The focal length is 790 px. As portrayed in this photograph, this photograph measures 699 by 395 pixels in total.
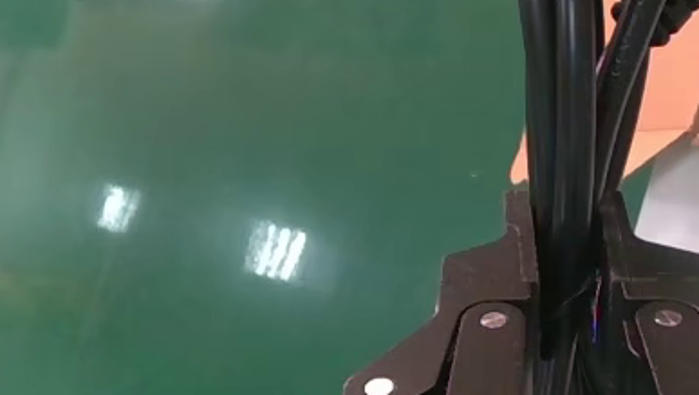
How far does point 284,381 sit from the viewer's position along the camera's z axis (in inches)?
26.00

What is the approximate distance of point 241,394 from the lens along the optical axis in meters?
0.684

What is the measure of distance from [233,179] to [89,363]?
221mm

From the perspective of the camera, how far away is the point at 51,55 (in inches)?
40.62

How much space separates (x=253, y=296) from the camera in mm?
715

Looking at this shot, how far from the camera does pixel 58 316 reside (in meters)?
0.862

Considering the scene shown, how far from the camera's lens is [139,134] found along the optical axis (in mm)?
898

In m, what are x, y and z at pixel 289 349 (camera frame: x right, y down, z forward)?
(-0.046, 0.126, 0.670)

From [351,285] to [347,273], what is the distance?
0.014 meters

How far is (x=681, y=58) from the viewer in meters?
0.440

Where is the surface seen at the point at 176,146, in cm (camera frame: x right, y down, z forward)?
(-17.3, -5.2, 87.0)

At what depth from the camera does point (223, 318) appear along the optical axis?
2.385 ft

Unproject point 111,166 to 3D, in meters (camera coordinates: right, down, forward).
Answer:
(-0.245, -0.032, 0.904)

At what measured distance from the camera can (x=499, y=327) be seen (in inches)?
4.53
